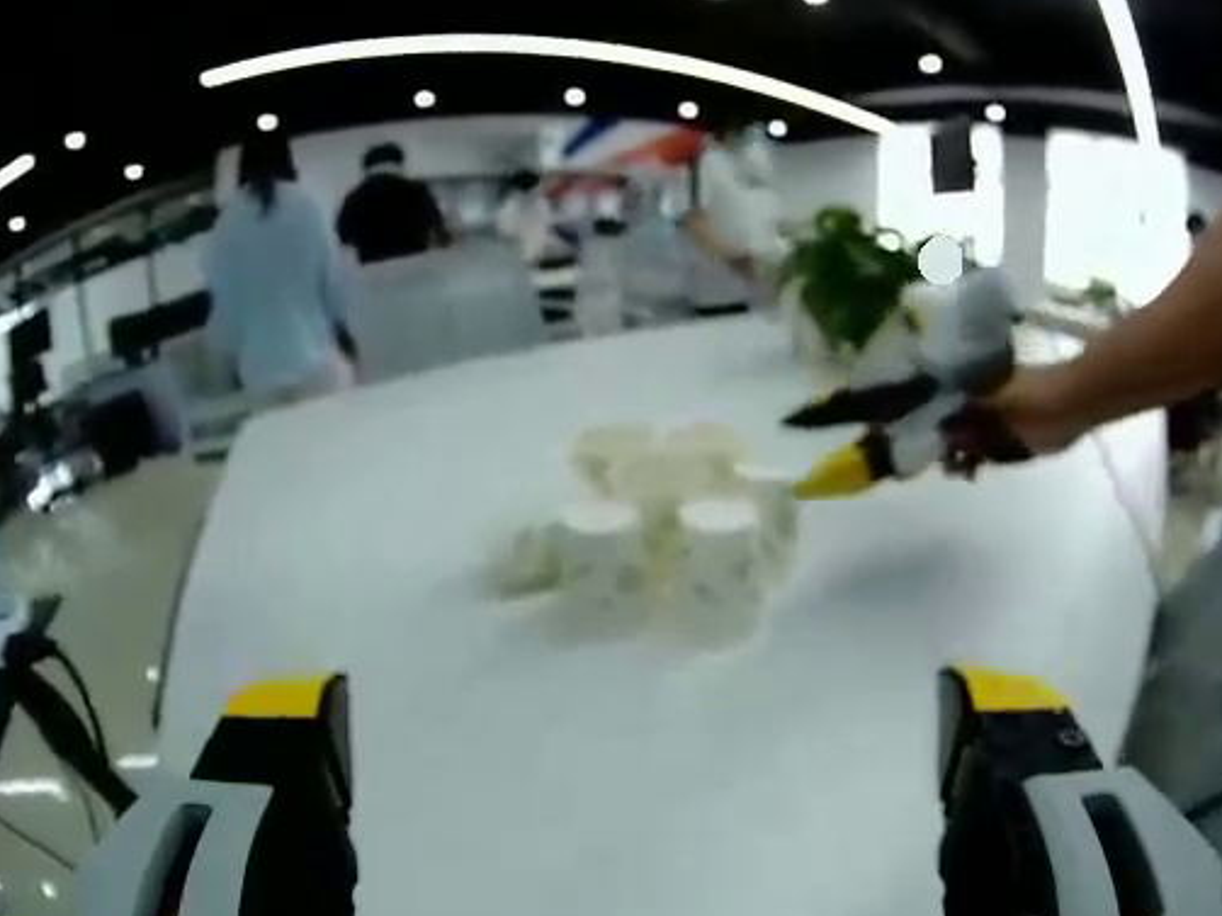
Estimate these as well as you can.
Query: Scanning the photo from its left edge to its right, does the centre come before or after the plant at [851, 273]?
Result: before
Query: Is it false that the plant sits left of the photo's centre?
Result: yes
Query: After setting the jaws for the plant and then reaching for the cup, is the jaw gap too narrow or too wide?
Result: too wide
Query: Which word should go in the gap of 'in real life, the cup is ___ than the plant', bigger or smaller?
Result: smaller
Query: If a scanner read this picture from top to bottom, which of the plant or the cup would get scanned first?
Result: the plant
